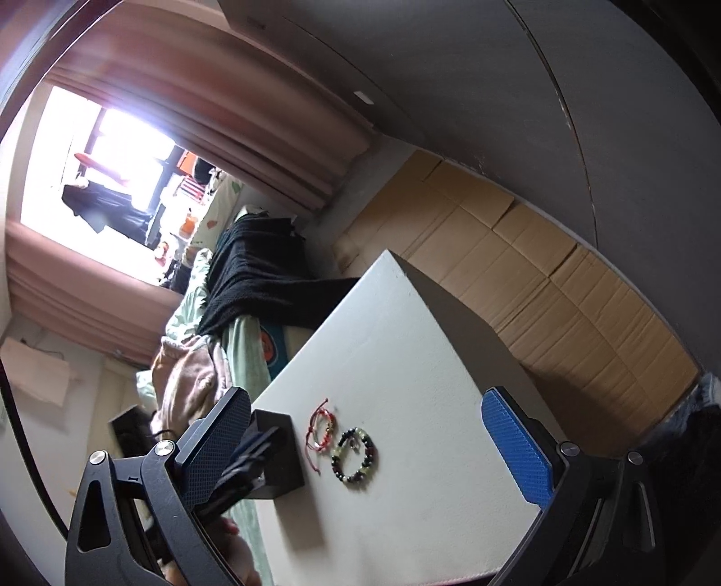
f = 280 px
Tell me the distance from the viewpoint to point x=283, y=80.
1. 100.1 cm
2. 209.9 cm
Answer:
1
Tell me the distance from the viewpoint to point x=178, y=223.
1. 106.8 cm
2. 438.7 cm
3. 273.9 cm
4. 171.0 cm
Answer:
4
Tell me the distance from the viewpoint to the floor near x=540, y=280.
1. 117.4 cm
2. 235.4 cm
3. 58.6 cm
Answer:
3
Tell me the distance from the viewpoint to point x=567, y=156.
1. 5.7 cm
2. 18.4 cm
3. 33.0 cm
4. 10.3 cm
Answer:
3
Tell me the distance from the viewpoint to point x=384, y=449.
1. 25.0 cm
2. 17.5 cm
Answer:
1
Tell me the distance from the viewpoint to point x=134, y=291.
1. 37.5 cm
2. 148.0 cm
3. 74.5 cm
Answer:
2
